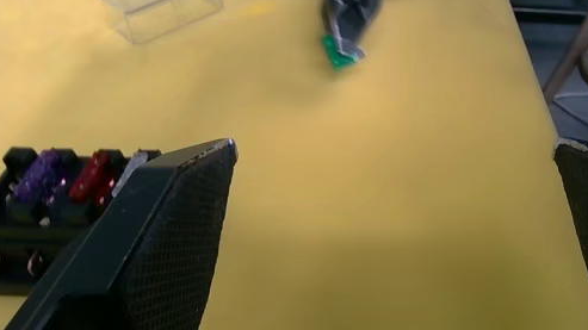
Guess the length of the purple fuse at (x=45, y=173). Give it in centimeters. 1.9
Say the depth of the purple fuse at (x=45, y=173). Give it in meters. 0.158
